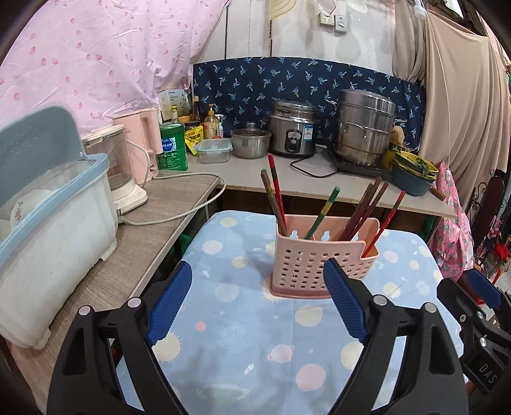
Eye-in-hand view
Seen from the camera, does reaching the pink electric kettle from its right put the hand between the tall stacked steel steamer and the pink electric kettle?
[A] no
[B] yes

[B] yes

With zero at the image's left edge, would a horizontal ruler reading at the pink electric kettle exceed one at the tall stacked steel steamer?
[A] yes
[B] no

[B] no

